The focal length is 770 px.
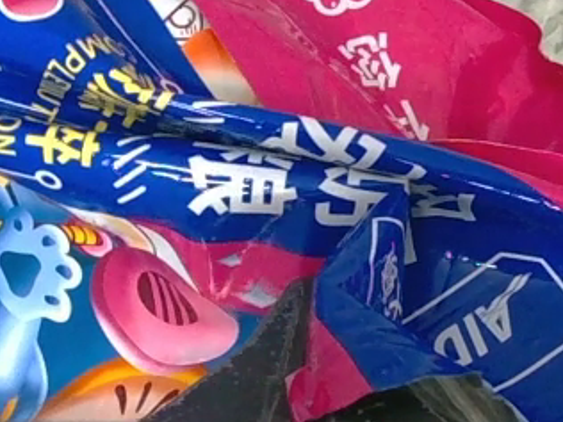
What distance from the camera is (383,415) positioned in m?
0.084

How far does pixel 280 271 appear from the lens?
143 mm

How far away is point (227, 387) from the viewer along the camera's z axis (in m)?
0.095

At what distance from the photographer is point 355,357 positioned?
104mm
